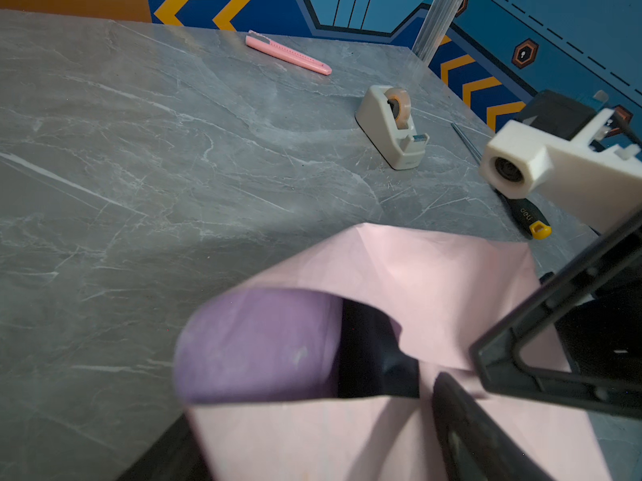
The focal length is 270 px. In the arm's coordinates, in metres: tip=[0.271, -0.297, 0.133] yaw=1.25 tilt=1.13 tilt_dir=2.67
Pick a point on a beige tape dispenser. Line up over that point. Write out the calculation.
Beige tape dispenser: pixel (384, 119)
Going straight down, the gripper lands at: (277, 421)
Offset right in the image ~ 0.101 m
Offset up in the image ~ 0.324 m
Image right, in the arm's axes = (cos(yaw), sin(yaw)) = (cos(1.25), sin(1.25)) = (0.315, 0.949)
Image up, in the arm's axes = (-sin(yaw), cos(yaw)) = (-0.949, 0.315)
Move = offset right * image right + offset up * image up = 0.101 * (0.315, 0.949) + 0.324 * (-0.949, 0.315) = (-0.276, 0.198) m
New position = tip + move = (0.271, -0.297) + (-0.276, 0.198) = (-0.005, -0.099) m
Distance to move = sqrt((-0.276)**2 + 0.198**2) = 0.340 m
Lined up already (within 0.02 m)? 0.340 >= 0.02, so no
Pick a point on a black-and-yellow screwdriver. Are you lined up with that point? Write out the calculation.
Black-and-yellow screwdriver: pixel (526, 214)
Going straight down, the gripper lands at: (277, 421)
Offset right in the image ~ 0.319 m
Offset up in the image ~ 0.233 m
Image right, in the arm's axes = (cos(yaw), sin(yaw)) = (cos(1.25), sin(1.25)) = (0.315, 0.949)
Image up, in the arm's axes = (-sin(yaw), cos(yaw)) = (-0.949, 0.315)
Move = offset right * image right + offset up * image up = 0.319 * (0.315, 0.949) + 0.233 * (-0.949, 0.315) = (-0.121, 0.376) m
New position = tip + move = (0.271, -0.297) + (-0.121, 0.376) = (0.150, 0.079) m
Distance to move = sqrt((-0.121)**2 + 0.376**2) = 0.395 m
Lined up (within 0.02 m)? 0.395 >= 0.02, so no
